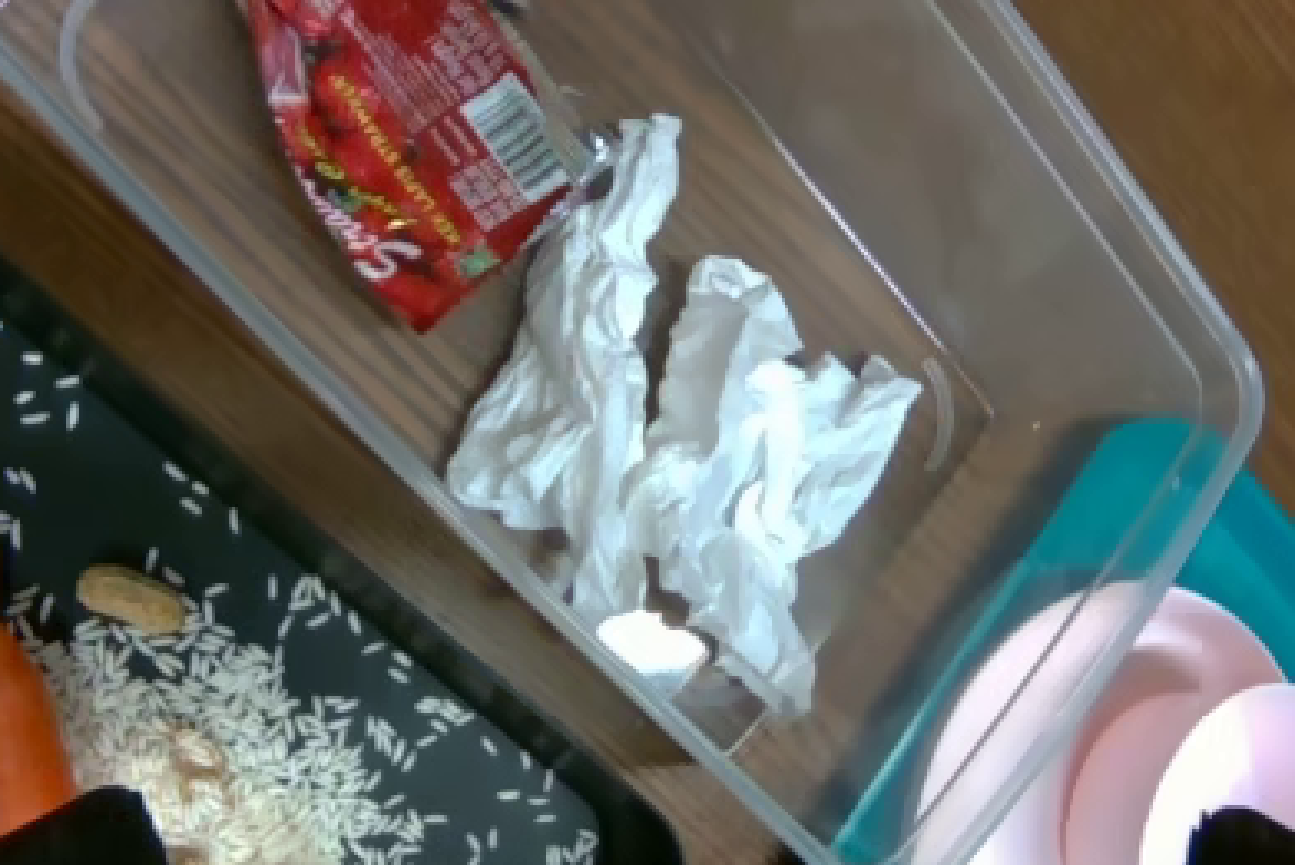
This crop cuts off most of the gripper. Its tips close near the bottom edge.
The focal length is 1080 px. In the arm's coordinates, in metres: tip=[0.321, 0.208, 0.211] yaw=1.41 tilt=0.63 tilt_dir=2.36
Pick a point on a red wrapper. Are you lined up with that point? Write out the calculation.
Red wrapper: at (382, 101)
Where the gripper would land if lowered straight down: (359, 620)
Gap right in the image ≈ 0.000 m
Gap up in the image ≈ 0.137 m
Image right, in the arm's axes = (cos(yaw), sin(yaw)) = (cos(1.41), sin(1.41)) = (0.160, 0.987)
Image up, in the arm's axes = (-sin(yaw), cos(yaw)) = (-0.987, 0.160)
Move = gap right × image right + gap up × image up = 0.000 × (0.160, 0.987) + 0.137 × (-0.987, 0.160) = (-0.135, 0.022) m
New position = tip + move = (0.321, 0.208) + (-0.135, 0.022) = (0.186, 0.230) m
Length of the move = √((-0.135)² + 0.022²) = 0.137 m
Lined up (within 0.02 m)? 0.137 ≥ 0.02, so no
